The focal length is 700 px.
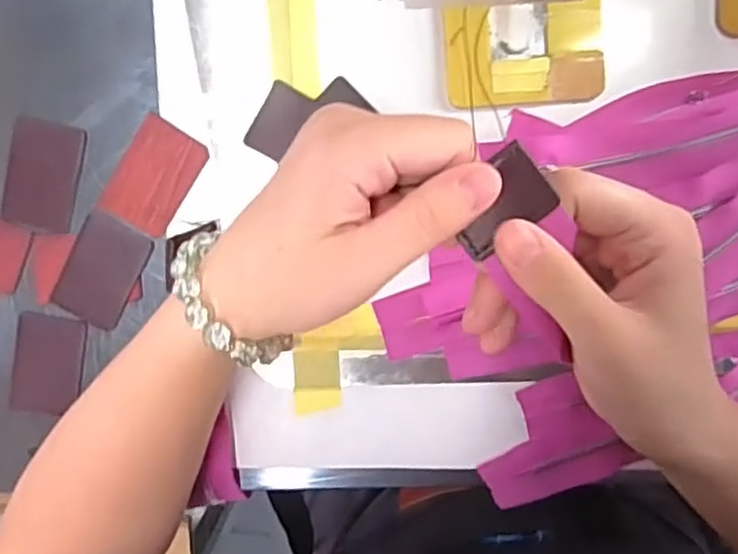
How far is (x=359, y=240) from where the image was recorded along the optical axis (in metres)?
0.23

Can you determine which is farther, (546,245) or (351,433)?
(351,433)

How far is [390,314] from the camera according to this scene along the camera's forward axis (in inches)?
13.73

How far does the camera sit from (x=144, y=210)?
0.34m

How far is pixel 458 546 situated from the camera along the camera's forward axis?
394 mm

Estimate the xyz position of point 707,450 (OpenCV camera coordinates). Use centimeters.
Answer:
(12.5, 6.4, 26.0)

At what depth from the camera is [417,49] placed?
33.0cm

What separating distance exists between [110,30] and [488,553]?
32.8 cm

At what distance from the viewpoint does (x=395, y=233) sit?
22.5cm

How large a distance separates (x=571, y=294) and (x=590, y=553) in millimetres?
222

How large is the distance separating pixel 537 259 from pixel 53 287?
249 mm

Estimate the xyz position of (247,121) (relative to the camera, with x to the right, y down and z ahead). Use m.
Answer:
(-0.058, -0.074, 0.334)

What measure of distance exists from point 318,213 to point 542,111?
0.15 m

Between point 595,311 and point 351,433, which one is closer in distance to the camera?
point 595,311

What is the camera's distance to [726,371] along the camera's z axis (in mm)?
338

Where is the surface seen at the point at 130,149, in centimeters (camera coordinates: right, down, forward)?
(-11.6, -6.2, 34.3)

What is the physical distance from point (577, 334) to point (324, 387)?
0.520ft

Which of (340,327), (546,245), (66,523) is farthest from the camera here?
(340,327)

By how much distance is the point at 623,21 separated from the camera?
1.057 feet

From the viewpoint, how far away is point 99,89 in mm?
342

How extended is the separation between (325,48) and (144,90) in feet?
0.29

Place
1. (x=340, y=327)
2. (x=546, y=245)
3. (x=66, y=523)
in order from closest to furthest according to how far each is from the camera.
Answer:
(x=546, y=245) → (x=66, y=523) → (x=340, y=327)

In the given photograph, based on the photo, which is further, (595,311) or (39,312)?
(39,312)
